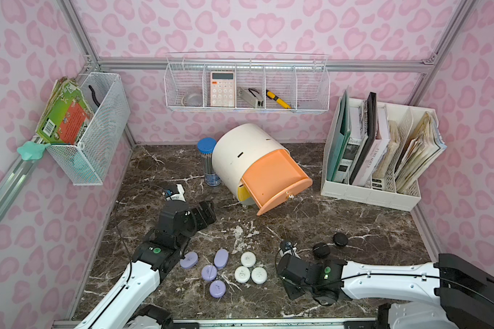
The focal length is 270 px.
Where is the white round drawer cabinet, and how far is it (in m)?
(236, 147), 0.931 m
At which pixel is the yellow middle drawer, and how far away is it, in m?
(243, 193), 0.886 m
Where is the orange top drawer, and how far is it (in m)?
(271, 179), 0.880 m
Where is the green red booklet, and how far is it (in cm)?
(67, 113), 74.7 cm
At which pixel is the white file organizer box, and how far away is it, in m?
(375, 154), 0.915 m
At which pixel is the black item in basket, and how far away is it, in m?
(92, 91), 0.899 m
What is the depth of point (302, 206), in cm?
102.4
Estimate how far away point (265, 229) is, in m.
0.961
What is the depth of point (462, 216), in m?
0.884
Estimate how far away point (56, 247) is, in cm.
80.1
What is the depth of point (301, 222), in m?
0.979
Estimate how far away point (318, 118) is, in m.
1.194
